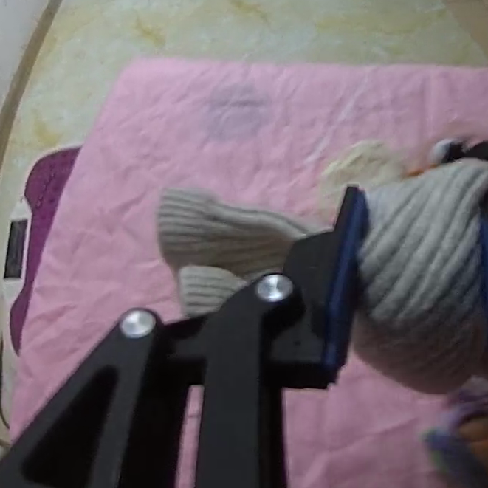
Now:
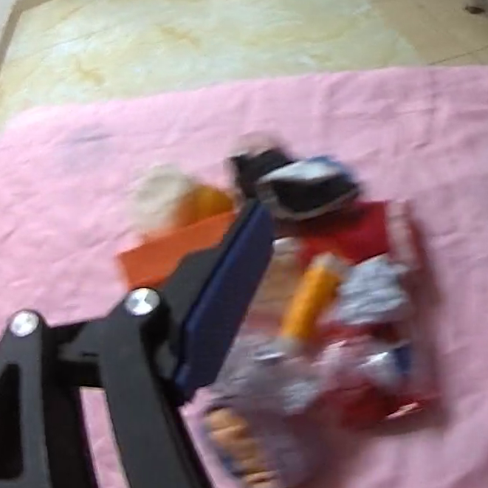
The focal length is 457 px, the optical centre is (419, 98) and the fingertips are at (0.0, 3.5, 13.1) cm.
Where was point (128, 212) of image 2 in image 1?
[303, 194]
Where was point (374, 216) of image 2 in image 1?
out of view
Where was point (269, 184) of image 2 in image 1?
out of view
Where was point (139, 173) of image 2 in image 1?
[312, 148]
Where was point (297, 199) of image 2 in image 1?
out of view
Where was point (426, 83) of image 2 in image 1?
out of view
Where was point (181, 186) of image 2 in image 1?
[392, 170]
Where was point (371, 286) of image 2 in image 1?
out of view
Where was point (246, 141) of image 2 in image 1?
[456, 129]
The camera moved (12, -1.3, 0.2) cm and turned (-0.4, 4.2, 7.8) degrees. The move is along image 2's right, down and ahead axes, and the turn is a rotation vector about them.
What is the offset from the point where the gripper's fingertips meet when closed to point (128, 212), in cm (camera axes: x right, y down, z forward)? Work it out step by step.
In image 1: (303, 194)
Lens distortion: too large to triangulate
Depth by eye ~ 26.3 cm
Right of the camera ~ -20.2 cm
Down from the camera ~ 8.0 cm
From the fingertips = (right, down, depth) - fingertips = (-20.2, 8.0, 26.3) - (0.0, 3.5, 13.1) = (-20.2, 4.5, 13.2) cm
Would closing now pinch that exact spot? no
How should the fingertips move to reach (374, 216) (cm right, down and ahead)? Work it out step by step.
In image 1: out of view, so can't triangulate
Depth by eye ~ 26.3 cm
Right of the camera ~ -2.6 cm
Down from the camera ~ 7.0 cm
From the fingertips = (right, down, depth) - fingertips = (-2.6, 7.0, 26.3) - (0.0, 3.5, 13.1) = (-2.6, 3.5, 13.2) cm
Would closing now pinch that exact spot? no
